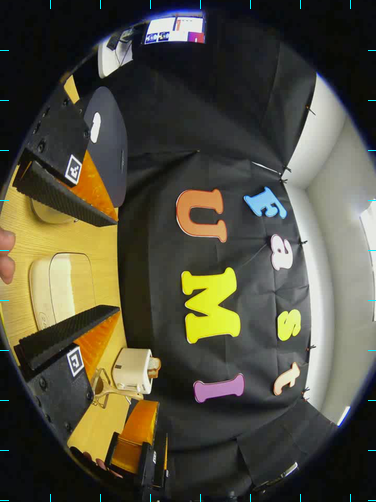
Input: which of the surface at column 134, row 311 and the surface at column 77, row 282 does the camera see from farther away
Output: the surface at column 134, row 311
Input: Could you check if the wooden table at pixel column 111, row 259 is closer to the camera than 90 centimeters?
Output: yes
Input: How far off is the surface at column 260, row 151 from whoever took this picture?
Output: 91.9 centimeters
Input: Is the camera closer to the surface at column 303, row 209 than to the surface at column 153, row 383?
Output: no
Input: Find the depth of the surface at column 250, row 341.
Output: 66.7 centimeters
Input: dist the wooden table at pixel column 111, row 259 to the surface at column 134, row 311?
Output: 26.5 centimeters
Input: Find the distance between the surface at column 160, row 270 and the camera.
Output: 73.5 centimeters
